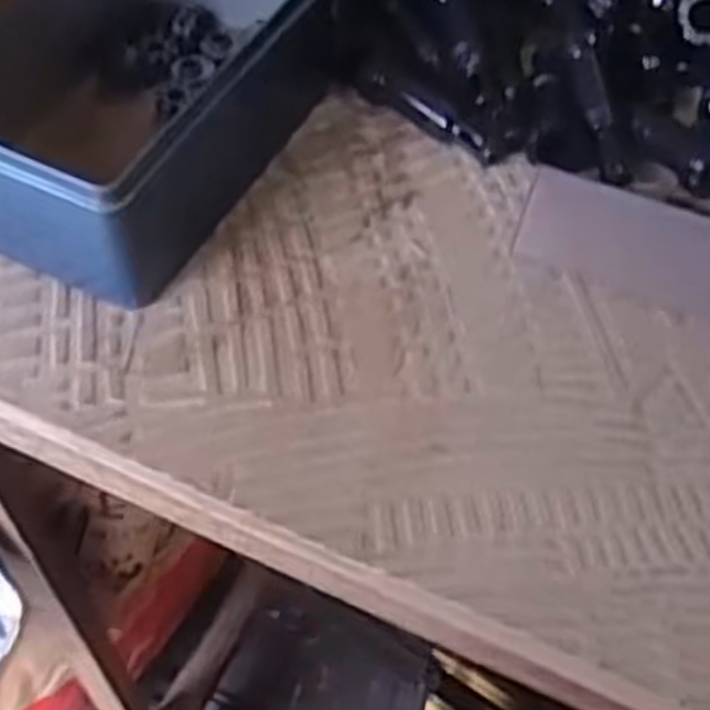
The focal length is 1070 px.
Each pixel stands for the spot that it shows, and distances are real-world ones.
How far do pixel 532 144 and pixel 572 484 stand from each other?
146 millimetres

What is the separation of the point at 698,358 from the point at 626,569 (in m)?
0.091

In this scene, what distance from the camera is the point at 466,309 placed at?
0.398 metres

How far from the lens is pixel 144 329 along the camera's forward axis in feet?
1.288

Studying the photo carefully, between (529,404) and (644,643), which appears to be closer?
(644,643)

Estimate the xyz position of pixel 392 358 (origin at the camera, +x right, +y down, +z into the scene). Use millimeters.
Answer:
(14, 1, 386)

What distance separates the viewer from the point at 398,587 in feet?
1.101

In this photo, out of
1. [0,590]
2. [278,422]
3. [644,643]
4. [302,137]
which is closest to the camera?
[644,643]

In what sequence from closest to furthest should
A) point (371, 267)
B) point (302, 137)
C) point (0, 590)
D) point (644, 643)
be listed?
point (644, 643) < point (371, 267) < point (302, 137) < point (0, 590)

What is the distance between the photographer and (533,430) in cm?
36.9

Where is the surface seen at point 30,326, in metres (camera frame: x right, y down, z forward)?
(-0.117, -0.011, 0.393)

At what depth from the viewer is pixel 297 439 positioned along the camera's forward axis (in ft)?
1.198

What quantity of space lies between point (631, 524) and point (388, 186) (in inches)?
6.66

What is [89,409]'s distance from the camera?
1.218 ft

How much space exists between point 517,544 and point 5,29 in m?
0.282

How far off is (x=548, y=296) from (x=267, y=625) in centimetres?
81.6

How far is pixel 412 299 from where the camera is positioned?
1.316 feet

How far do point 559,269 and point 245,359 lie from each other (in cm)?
12.4

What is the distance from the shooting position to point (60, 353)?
386mm

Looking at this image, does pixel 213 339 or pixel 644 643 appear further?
pixel 213 339

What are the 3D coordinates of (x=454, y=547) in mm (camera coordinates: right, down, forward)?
(32, 61, 343)

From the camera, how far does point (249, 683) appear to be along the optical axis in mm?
1124

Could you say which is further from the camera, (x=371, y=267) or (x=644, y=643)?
(x=371, y=267)
